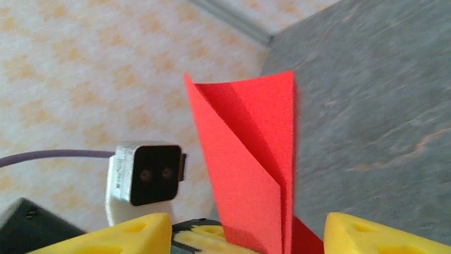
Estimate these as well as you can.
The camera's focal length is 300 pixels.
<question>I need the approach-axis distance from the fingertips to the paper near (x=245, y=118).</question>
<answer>~8.7 centimetres</answer>
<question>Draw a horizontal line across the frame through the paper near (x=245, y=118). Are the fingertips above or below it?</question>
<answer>below</answer>
